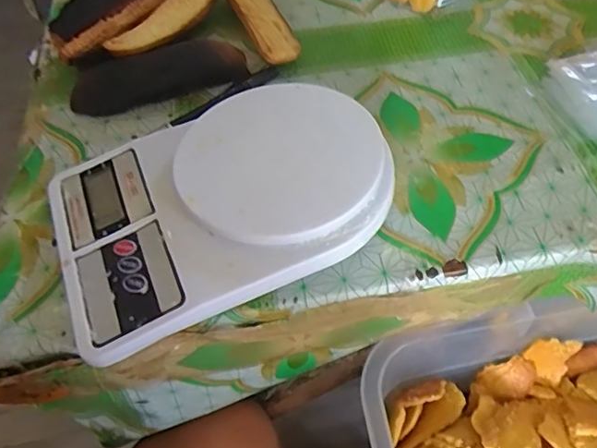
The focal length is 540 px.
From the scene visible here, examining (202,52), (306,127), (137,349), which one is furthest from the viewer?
(202,52)

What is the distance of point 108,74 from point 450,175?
290 mm

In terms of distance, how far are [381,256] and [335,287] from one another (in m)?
0.037

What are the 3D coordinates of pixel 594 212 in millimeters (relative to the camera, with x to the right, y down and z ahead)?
(196, -7, 340)

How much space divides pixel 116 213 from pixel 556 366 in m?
0.393

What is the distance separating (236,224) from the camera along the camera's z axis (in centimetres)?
33.2

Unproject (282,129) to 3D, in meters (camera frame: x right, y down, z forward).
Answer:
(-0.010, -0.065, 0.370)

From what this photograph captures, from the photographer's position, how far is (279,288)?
33.2 cm

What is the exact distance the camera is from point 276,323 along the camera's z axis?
0.338 meters

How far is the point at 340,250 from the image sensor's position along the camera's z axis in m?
0.326

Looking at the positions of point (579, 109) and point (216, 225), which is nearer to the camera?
point (216, 225)

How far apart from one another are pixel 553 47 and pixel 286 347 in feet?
1.147

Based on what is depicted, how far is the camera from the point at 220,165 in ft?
1.180

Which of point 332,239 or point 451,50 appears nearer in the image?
point 332,239

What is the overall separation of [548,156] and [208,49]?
0.958 ft

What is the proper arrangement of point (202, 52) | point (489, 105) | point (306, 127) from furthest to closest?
point (202, 52)
point (489, 105)
point (306, 127)

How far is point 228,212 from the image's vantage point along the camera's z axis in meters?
0.337

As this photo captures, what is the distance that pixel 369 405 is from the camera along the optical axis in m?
0.387

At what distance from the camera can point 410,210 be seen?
1.190ft

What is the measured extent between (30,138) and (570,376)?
51.7cm

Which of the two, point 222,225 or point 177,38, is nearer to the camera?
point 222,225

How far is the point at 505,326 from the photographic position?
429 mm

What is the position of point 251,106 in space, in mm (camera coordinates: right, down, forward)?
(-34, -85, 390)
